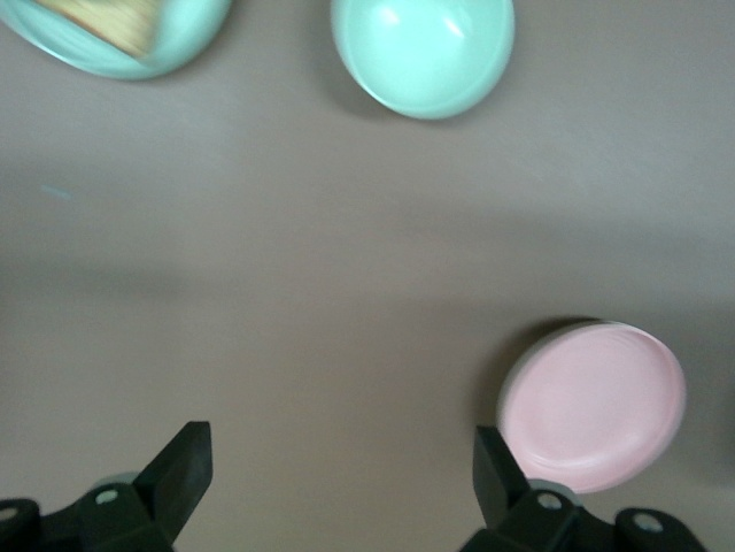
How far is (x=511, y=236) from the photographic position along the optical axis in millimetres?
445

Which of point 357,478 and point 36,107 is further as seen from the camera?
point 357,478

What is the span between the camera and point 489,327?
46.8cm

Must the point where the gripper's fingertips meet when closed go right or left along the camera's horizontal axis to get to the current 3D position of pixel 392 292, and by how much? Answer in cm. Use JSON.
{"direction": "right", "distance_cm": 3.2}

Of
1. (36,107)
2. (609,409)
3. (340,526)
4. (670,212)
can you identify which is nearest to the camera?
(36,107)

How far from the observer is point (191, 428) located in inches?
5.58

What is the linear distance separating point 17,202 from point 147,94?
160mm

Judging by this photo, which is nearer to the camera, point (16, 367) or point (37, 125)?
point (37, 125)

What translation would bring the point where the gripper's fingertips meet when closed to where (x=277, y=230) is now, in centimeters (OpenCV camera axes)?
(-8.0, -11.1, 26.7)

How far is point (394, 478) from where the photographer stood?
50.8 cm

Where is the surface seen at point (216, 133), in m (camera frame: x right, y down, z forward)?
(-0.142, -0.134, 0.406)

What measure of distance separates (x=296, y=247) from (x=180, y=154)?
0.445 ft

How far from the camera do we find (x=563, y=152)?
0.43m

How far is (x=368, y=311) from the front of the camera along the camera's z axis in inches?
17.97

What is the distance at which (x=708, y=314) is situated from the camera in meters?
0.48

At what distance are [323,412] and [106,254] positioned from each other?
0.27m

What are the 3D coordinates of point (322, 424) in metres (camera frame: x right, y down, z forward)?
(-0.053, 0.157, 0.486)

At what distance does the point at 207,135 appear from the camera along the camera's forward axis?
1.330 ft

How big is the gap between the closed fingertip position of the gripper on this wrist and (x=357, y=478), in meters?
0.38

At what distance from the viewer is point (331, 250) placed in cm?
43.9

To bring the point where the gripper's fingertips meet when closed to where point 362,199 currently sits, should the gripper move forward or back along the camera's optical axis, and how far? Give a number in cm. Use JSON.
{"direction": "forward", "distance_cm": 26.4}

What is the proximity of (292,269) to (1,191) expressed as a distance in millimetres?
274

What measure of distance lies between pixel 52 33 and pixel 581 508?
48.6 centimetres

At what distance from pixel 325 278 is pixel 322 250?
2.9cm

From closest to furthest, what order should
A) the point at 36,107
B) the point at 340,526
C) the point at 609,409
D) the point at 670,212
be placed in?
the point at 36,107, the point at 670,212, the point at 609,409, the point at 340,526

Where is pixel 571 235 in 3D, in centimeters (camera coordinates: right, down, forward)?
(20.3, -4.6, 44.8)
